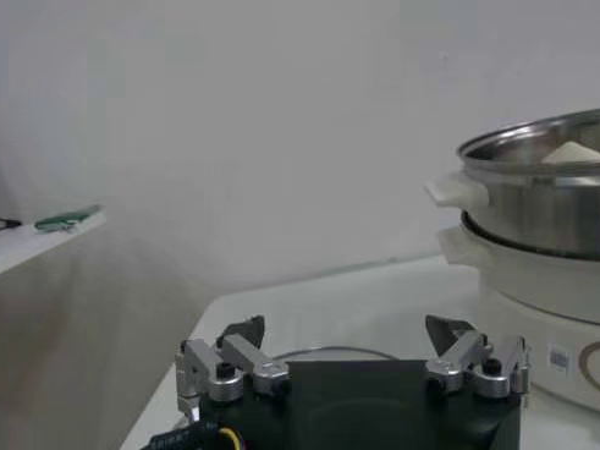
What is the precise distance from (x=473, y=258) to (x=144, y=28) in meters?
0.60

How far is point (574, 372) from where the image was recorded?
1.010 ft

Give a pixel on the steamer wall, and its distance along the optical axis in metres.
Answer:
(590, 208), 0.261 metres

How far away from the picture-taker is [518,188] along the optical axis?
0.30 metres

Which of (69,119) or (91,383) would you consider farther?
(91,383)

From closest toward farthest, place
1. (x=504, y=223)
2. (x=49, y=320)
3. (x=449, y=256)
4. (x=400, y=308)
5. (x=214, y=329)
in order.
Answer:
(x=504, y=223) < (x=449, y=256) < (x=400, y=308) < (x=214, y=329) < (x=49, y=320)

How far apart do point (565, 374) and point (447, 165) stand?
41.2 centimetres

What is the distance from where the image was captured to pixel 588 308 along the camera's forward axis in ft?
0.94

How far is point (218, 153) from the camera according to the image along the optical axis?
0.69 metres

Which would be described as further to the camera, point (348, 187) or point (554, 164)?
point (348, 187)

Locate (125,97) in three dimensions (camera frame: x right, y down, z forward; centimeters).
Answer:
(-28.6, -20.9, 67.7)

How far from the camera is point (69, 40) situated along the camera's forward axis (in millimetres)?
661

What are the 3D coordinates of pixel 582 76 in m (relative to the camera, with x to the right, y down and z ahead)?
(0.444, -0.233, 0.600)

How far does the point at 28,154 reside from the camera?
0.72 m

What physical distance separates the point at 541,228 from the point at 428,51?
0.42m

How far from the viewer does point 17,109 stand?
0.70 m

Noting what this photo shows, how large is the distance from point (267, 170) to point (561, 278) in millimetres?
491

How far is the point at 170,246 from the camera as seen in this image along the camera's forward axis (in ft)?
2.45
